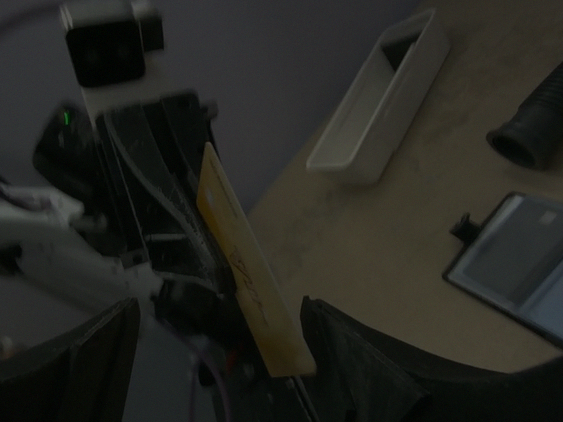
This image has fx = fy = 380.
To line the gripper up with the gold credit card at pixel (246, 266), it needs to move 1.0 cm right.
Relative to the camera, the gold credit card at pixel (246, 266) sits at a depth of 14.6 cm.
